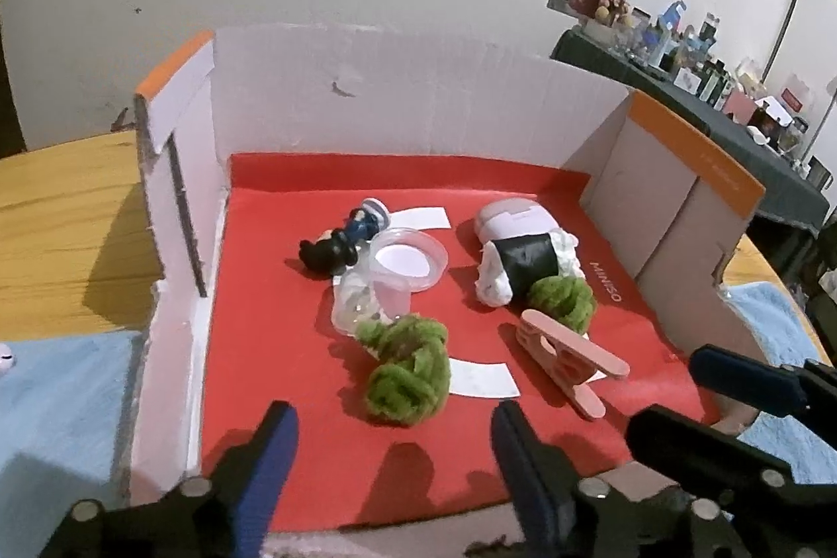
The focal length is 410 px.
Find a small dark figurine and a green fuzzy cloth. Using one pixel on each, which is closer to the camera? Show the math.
Small dark figurine: pixel (332, 250), depth ≈ 19.6 cm
Green fuzzy cloth: pixel (409, 384), depth ≈ 14.2 cm
Depths: 14.2 < 19.6
Closer: green fuzzy cloth
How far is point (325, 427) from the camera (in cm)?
15.3
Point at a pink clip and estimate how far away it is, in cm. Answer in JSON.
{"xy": [567, 355], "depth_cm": 17.3}
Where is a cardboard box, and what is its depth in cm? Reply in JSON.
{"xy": [666, 196], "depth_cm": 21.4}
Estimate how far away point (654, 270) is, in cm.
23.3
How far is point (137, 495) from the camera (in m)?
0.084
